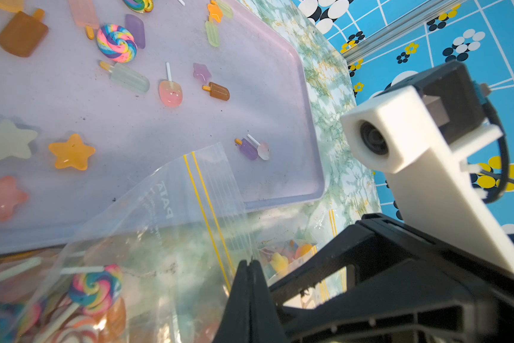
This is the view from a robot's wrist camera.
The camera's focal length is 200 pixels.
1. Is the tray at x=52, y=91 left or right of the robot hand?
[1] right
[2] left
2
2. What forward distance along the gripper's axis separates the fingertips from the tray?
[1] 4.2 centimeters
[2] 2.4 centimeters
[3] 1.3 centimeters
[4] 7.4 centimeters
4
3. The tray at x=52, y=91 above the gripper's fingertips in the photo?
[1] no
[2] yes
2
